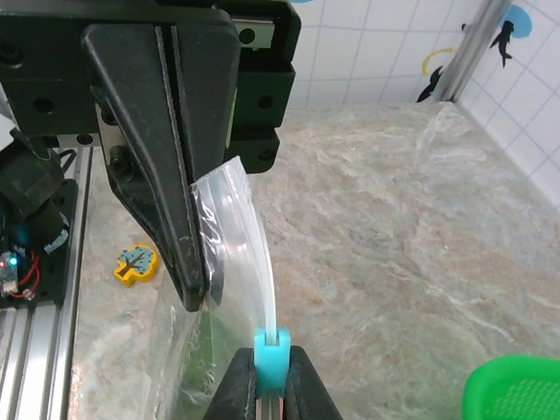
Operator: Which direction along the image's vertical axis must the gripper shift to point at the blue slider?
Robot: up
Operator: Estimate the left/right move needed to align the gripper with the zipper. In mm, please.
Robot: left: 2
